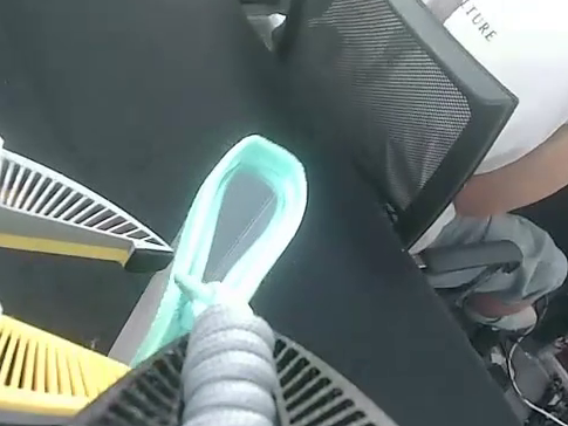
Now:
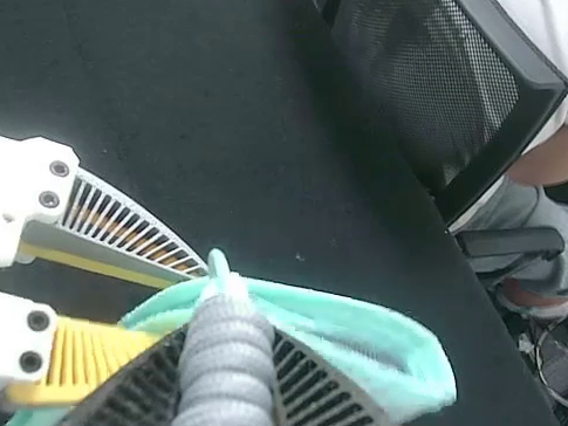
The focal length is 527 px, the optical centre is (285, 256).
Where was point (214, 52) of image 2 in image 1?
[164, 87]
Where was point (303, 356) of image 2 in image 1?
on the gripper
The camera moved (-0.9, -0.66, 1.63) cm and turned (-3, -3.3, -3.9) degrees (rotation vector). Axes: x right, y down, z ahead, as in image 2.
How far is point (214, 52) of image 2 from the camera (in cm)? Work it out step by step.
Same point in image 1: (164, 87)
Lens distortion: small
With the camera's turn undone = (164, 87) rotated by (3, 3.3, 3.9) degrees = (206, 51)
Disparity in x = 206 − 214 = -8 px, too small to triangulate
Estimated depth ≈ 49.2 cm
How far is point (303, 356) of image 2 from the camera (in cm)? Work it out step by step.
Same point in image 1: it moves with the camera, so can't triangulate
Estimated depth ≈ 11.3 cm
